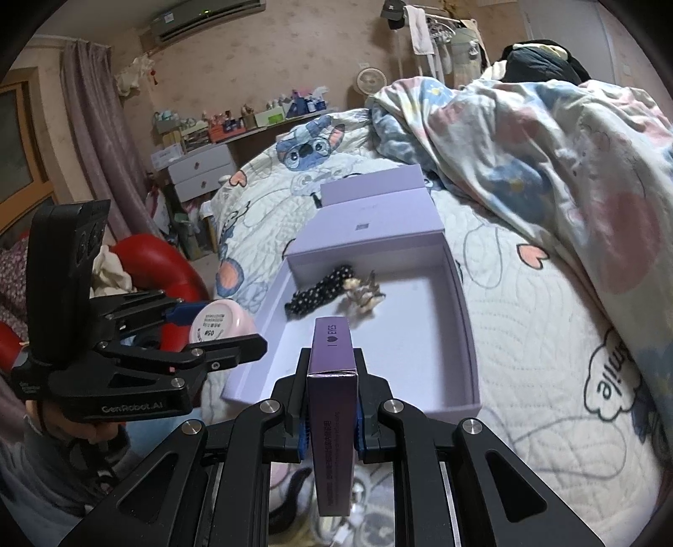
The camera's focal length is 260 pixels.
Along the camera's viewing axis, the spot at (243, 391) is 239 millimetres out.
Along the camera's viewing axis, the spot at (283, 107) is 1390 millimetres out.
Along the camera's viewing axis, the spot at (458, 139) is 440 millimetres out.
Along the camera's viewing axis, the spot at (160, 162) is 1217 millimetres out.
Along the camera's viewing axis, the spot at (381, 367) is 251 millimetres out.
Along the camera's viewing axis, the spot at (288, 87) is 1454 millimetres out.
